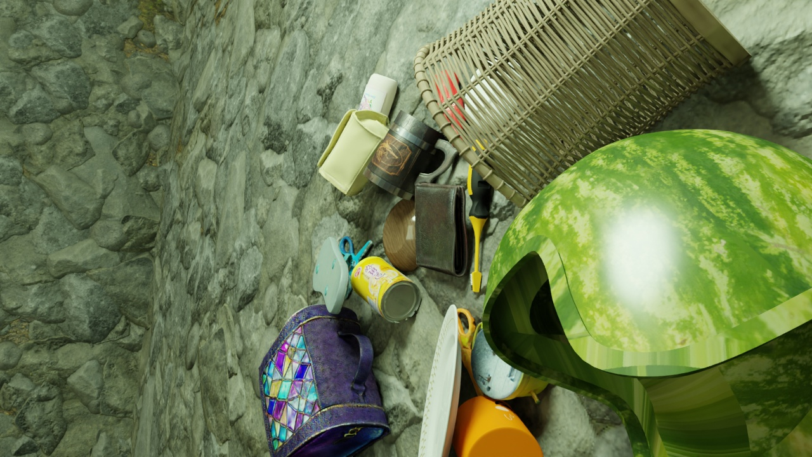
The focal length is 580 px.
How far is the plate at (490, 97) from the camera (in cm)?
76.4
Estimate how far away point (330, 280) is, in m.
0.92
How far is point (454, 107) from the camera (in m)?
0.80
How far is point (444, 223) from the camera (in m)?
0.77
